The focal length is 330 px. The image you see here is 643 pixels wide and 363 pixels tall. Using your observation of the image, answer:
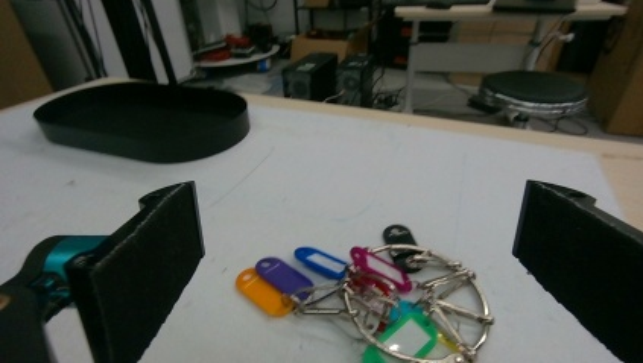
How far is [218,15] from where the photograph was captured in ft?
9.410

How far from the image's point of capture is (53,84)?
6.792 ft

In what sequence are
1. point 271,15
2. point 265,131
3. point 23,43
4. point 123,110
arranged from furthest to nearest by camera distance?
point 271,15 > point 23,43 > point 123,110 > point 265,131

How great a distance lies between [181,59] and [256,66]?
74.8cm

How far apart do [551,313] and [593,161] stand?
21.9cm

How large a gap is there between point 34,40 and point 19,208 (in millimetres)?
2326

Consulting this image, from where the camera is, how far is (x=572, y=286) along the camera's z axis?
0.253 ft

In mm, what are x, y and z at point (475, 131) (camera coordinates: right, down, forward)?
(194, -63, 415)

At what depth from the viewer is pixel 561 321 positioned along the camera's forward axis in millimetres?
195

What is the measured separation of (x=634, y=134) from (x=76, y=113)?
7.627 ft

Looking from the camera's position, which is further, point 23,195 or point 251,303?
point 23,195

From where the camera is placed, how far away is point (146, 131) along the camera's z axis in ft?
1.410

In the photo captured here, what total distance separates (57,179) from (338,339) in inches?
13.38

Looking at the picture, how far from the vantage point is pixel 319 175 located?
33.3 centimetres

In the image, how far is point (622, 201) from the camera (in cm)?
28.2

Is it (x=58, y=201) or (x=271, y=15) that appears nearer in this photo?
(x=58, y=201)

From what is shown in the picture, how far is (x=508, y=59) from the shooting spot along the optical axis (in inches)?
70.73

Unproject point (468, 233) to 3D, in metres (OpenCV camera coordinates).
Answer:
(0.116, 0.041, 0.258)

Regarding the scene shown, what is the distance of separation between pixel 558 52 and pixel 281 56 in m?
2.370

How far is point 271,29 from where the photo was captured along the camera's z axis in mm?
3429

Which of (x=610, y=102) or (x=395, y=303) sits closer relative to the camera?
(x=395, y=303)

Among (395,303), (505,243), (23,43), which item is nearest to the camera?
(395,303)

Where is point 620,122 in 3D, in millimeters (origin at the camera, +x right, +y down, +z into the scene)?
(1544, -306, 1689)
